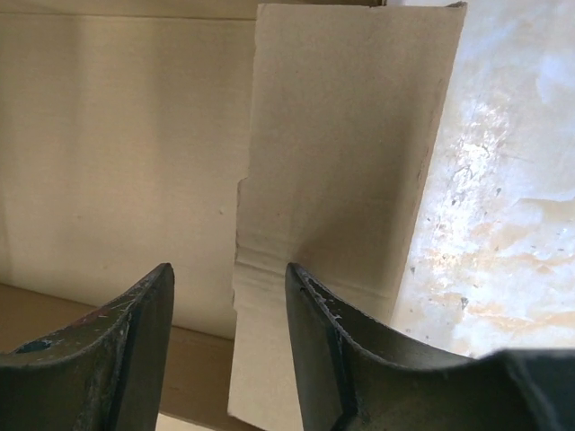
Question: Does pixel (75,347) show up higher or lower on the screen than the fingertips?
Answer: lower

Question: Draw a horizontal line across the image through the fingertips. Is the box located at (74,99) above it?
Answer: yes

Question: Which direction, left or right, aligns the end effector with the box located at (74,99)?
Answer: left

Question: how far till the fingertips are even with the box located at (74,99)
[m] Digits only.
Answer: 0.115

